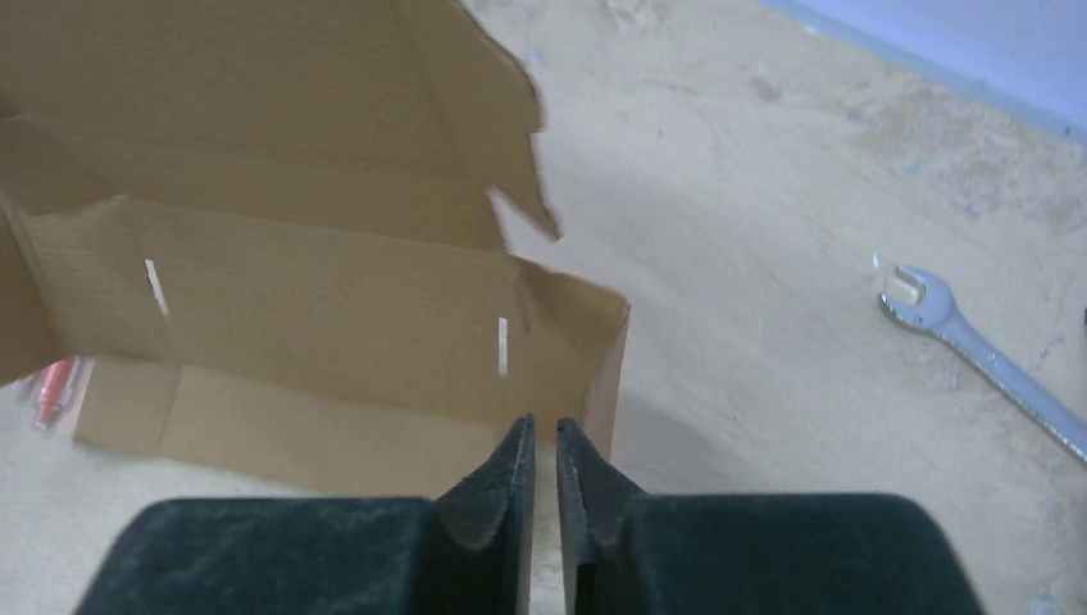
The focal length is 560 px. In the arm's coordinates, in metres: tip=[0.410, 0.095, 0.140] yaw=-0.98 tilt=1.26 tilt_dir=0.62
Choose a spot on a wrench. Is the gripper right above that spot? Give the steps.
Wrench: pixel (933, 317)
Spot straight below the gripper: (566, 529)
Error right in the image ≈ 0.189 m
Error up in the image ≈ 0.096 m
Image right, in the arm's axes = (cos(yaw), sin(yaw)) = (cos(-0.98), sin(-0.98)) = (0.557, -0.830)
Image up, in the arm's axes = (-sin(yaw), cos(yaw)) = (0.830, 0.557)
Move = error right × image right + error up × image up = 0.189 × (0.557, -0.830) + 0.096 × (0.830, 0.557) = (0.185, -0.103) m
Goal = tip + move = (0.410, 0.095) + (0.185, -0.103) = (0.595, -0.008) m
Length of the move = √(0.185² + (-0.103)²) = 0.212 m
Lined up (within 0.02 m)? 0.212 ≥ 0.02, so no
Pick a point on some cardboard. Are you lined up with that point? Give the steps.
Cardboard: pixel (258, 147)
Spot straight below the gripper: (566, 529)
Error right in the image ≈ -0.096 m
Error up in the image ≈ 0.099 m
Image right, in the arm's axes = (cos(yaw), sin(yaw)) = (cos(-0.98), sin(-0.98)) = (0.557, -0.830)
Image up, in the arm's axes = (-sin(yaw), cos(yaw)) = (0.830, 0.557)
Move = error right × image right + error up × image up = -0.096 × (0.557, -0.830) + 0.099 × (0.830, 0.557) = (0.029, 0.135) m
Goal = tip + move = (0.410, 0.095) + (0.029, 0.135) = (0.439, 0.230) m
Length of the move = √(0.029² + 0.135²) = 0.138 m
Lined up (within 0.02 m)? 0.138 ≥ 0.02, so no
